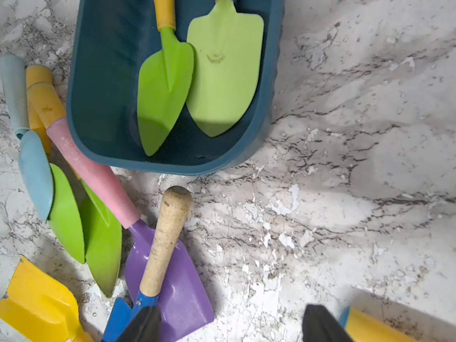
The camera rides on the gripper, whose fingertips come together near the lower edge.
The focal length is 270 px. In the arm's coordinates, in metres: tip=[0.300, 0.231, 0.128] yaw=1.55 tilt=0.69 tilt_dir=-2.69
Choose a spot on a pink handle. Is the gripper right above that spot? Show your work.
Pink handle: at (97, 175)
Going straight down, the gripper lands at: (282, 263)
Offset right in the picture ≈ -0.137 m
Offset up in the picture ≈ 0.061 m
Picture right, in the arm's axes = (cos(yaw), sin(yaw)) = (cos(1.55), sin(1.55)) = (0.021, 1.000)
Picture up, in the arm's axes = (-sin(yaw), cos(yaw)) = (-1.000, 0.021)
Move = offset right × picture right + offset up × picture up = -0.137 × (0.021, 1.000) + 0.061 × (-1.000, 0.021) = (-0.064, -0.136) m
Target = tip + move = (0.300, 0.231) + (-0.064, -0.136) = (0.236, 0.095) m
Length of the move = √((-0.064)² + (-0.136)²) = 0.150 m
Lined up (within 0.02 m)? 0.150 ≥ 0.02, so no
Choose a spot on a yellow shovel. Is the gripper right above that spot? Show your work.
Yellow shovel: at (38, 305)
Going straight down, the gripper lands at: (282, 263)
Offset right in the picture ≈ -0.253 m
Offset up in the picture ≈ -0.057 m
Picture right, in the arm's axes = (cos(yaw), sin(yaw)) = (cos(1.55), sin(1.55)) = (0.021, 1.000)
Picture up, in the arm's axes = (-sin(yaw), cos(yaw)) = (-1.000, 0.021)
Move = offset right × picture right + offset up × picture up = -0.253 × (0.021, 1.000) + (-0.057) × (-1.000, 0.021) = (0.052, -0.254) m
Target = tip + move = (0.300, 0.231) + (0.052, -0.254) = (0.352, -0.023) m
Length of the move = √(0.052² + (-0.254)²) = 0.259 m
Lined up (within 0.02 m)? 0.259 ≥ 0.02, so no
